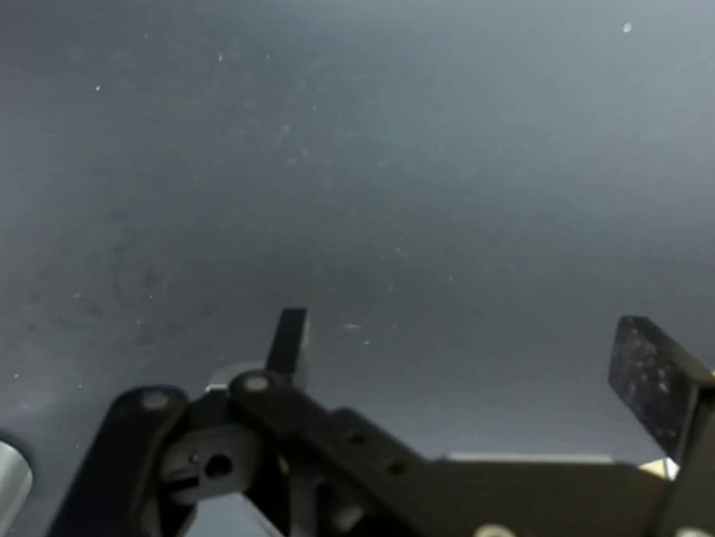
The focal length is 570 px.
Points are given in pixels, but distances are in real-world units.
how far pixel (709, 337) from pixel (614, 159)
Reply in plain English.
The segment joining pixel (709, 337) and pixel (614, 159) has a length of 25.1 centimetres.
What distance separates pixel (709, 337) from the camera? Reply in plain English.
Along the camera's viewing axis, pixel (709, 337) is 62.1 centimetres out.
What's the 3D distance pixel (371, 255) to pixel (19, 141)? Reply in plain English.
Between pixel (371, 255) and pixel (19, 141), the distance is 30.7 centimetres.
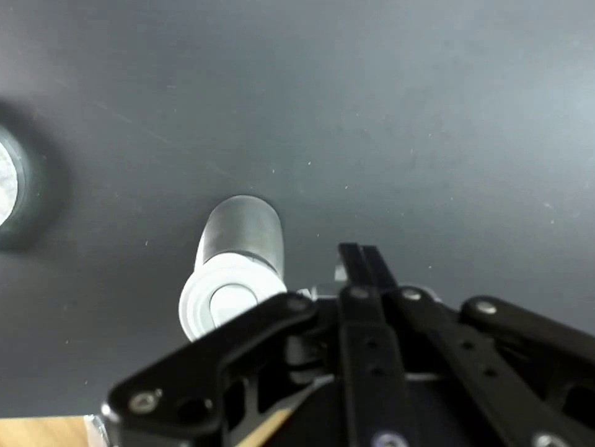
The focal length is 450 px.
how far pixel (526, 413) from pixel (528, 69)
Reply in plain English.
The segment joining pixel (526, 413) and pixel (528, 69) has a length of 58.5 centimetres.
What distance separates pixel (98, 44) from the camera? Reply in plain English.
Along the camera's viewing axis, pixel (98, 44) is 51.7 centimetres out.
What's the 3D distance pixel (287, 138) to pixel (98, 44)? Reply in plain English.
Between pixel (287, 138) and pixel (98, 44), the distance is 24.3 centimetres.
